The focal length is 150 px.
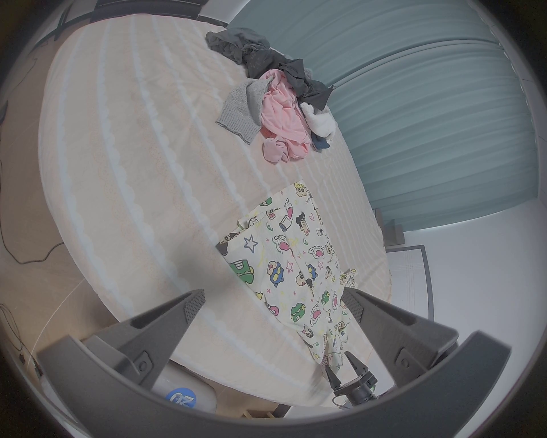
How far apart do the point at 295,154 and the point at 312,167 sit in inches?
5.51

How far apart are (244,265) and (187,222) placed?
0.350 ft

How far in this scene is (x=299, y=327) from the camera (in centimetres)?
29.8

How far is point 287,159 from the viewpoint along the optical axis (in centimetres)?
37.7

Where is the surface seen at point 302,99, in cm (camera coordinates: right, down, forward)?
(8.1, -32.9, 33.2)

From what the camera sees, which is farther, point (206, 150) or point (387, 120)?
point (387, 120)

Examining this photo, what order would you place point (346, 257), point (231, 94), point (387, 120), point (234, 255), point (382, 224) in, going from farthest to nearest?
point (382, 224)
point (387, 120)
point (346, 257)
point (231, 94)
point (234, 255)

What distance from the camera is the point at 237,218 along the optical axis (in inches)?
9.91

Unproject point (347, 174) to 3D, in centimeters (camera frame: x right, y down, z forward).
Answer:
(45.2, -27.6, 82.6)

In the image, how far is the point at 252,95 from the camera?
27.8 centimetres

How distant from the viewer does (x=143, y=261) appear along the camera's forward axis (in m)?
0.142

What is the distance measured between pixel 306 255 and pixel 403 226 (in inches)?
71.82

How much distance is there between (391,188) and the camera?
1.261 m

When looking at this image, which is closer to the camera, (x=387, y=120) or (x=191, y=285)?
(x=191, y=285)

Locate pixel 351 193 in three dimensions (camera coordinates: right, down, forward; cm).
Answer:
(46.4, -15.3, 80.6)

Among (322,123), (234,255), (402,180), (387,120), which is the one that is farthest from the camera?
(402,180)

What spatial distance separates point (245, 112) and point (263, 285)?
0.376 m

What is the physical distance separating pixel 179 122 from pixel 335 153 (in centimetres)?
77.6

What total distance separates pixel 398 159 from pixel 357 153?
40.5cm

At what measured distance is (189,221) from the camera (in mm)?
194

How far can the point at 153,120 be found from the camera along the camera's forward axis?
0.166 meters

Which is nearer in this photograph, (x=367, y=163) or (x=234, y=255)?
(x=234, y=255)

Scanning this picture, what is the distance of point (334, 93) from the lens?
41.70 inches
